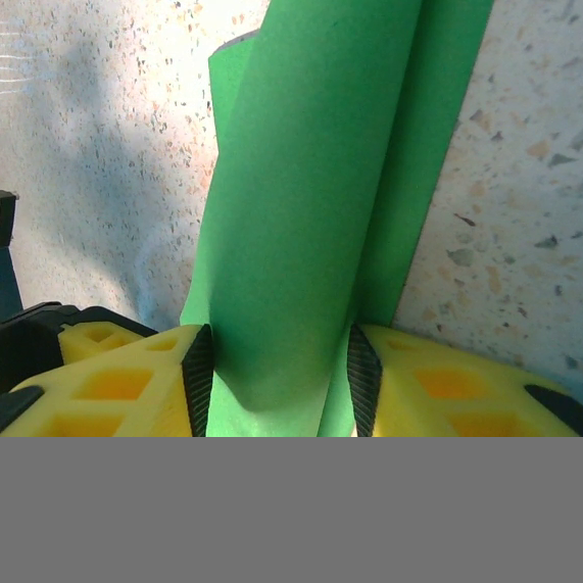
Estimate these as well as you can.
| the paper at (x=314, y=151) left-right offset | Right: 0.2 in |
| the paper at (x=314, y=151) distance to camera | 2.6 in |
